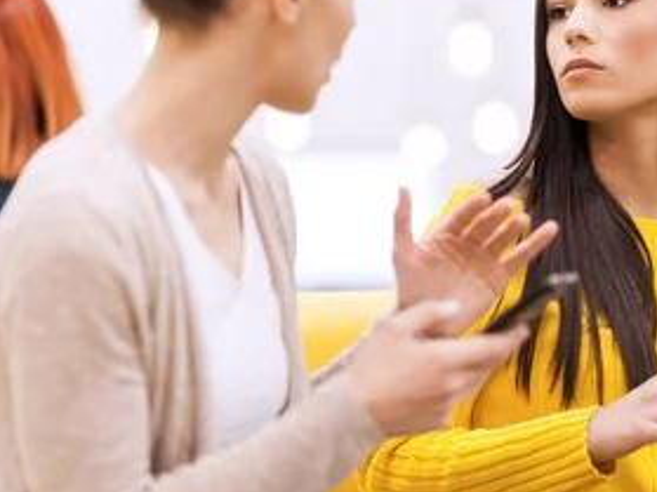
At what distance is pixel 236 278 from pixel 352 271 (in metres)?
14.9

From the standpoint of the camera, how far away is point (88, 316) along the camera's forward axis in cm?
287

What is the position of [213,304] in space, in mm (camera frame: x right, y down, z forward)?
(-99, 51, 3110)

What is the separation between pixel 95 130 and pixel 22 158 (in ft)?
11.9

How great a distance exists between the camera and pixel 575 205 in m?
4.31

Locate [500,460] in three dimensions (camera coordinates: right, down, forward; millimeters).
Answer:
(187, 233, 3910)

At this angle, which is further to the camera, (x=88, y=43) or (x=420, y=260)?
(x=88, y=43)

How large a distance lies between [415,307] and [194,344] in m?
0.19

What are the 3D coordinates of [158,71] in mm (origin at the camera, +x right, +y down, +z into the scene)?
(-147, -151, 3127)

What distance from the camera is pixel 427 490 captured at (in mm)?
3989

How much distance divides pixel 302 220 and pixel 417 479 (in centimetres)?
1389

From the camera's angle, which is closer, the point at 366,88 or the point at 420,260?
the point at 420,260

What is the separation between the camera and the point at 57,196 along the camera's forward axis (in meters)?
2.92

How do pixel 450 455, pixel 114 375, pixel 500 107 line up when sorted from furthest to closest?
pixel 500 107
pixel 450 455
pixel 114 375

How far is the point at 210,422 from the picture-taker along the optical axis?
3.03 metres

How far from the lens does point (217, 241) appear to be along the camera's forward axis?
10.5 ft

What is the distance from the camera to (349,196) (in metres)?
18.1

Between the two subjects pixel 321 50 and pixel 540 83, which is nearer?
pixel 321 50

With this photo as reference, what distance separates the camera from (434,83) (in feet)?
62.2

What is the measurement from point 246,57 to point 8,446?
1.30ft

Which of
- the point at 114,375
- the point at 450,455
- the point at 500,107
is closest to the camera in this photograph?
the point at 114,375

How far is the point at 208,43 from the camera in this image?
3.09 metres

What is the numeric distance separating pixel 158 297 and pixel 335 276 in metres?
15.0
